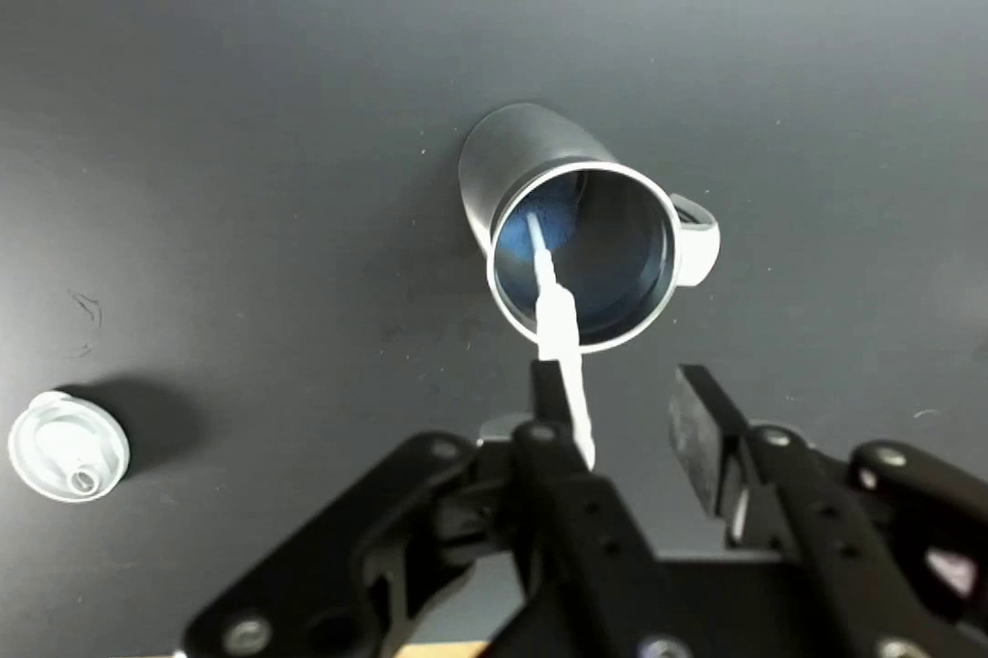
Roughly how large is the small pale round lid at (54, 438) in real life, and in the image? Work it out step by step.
Real size ≈ 9.0 cm
Endpoints: (21, 414), (115, 485)
Size in the image = sqrt((115 - 21)^2 + (485 - 414)^2) = 118 px
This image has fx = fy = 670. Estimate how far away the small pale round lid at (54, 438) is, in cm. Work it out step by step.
Distance = focal length * real size / size in the image = 670 * 9.0 / 118 = 51.1 cm
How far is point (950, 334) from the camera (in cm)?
59.4
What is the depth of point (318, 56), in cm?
46.1
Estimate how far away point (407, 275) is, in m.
0.527
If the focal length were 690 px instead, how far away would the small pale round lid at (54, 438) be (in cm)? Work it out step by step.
Distance = focal length * real size / size in the image = 690 * 9.0 / 118 = 52.6 cm
